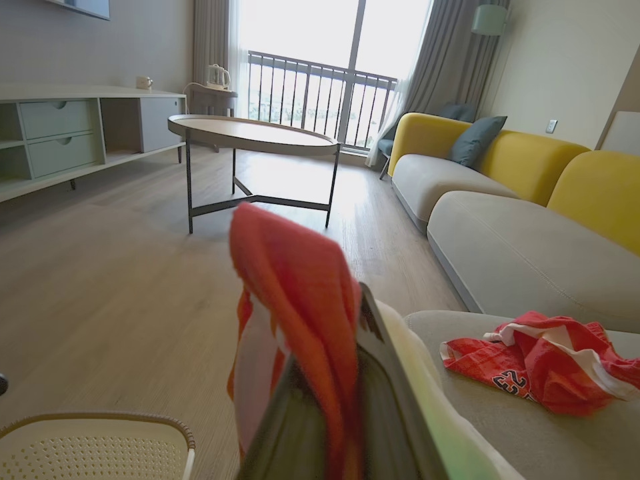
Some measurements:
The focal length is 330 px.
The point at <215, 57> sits 294.0 cm from the camera.
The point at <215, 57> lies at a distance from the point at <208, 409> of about 304.6 cm.
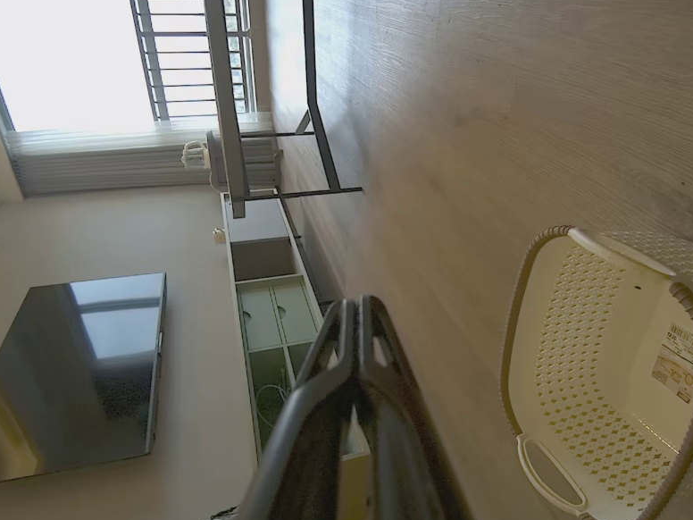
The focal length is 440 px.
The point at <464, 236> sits 95.1 cm from the camera.
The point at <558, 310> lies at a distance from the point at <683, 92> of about 28.0 cm.
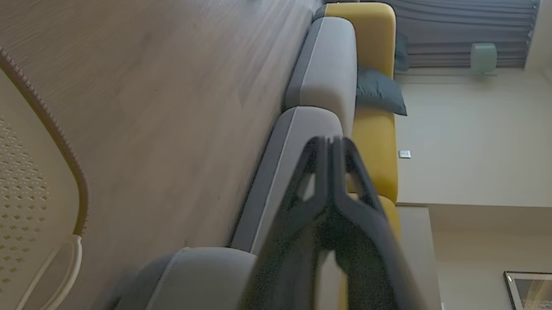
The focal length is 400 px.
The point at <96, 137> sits 79.5 cm from the camera.
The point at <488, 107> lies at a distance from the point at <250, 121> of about 268.1 cm.
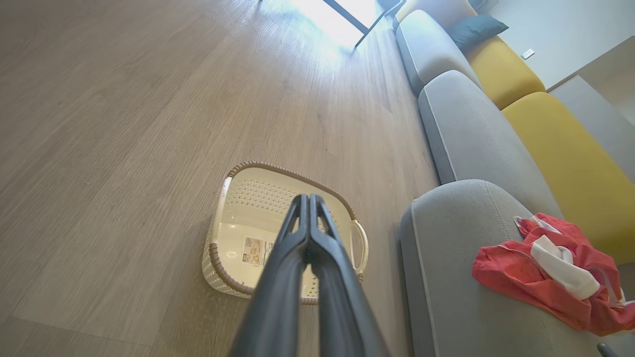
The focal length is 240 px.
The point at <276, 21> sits 112.2 cm from the camera.
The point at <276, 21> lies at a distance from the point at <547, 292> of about 131.4 cm.
